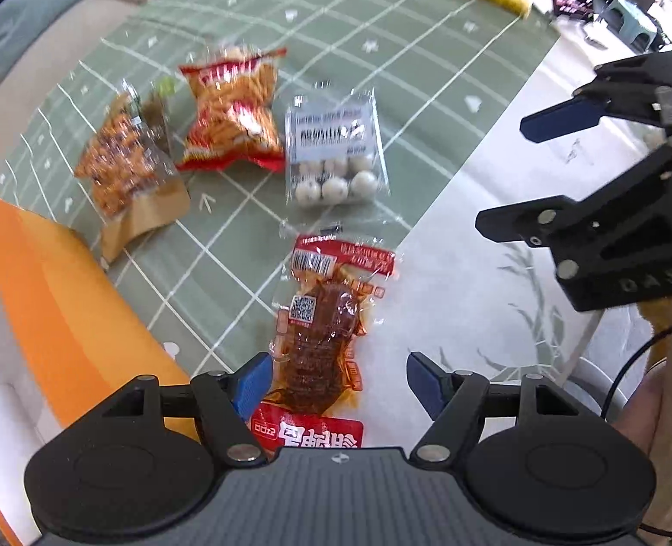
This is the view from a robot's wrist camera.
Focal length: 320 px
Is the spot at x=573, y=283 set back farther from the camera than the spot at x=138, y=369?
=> no
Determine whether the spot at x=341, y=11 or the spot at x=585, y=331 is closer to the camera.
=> the spot at x=585, y=331
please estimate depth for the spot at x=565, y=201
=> around 9.0 cm
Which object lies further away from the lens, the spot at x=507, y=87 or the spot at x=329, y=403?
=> the spot at x=507, y=87
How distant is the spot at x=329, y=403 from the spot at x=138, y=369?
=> around 11.3 cm
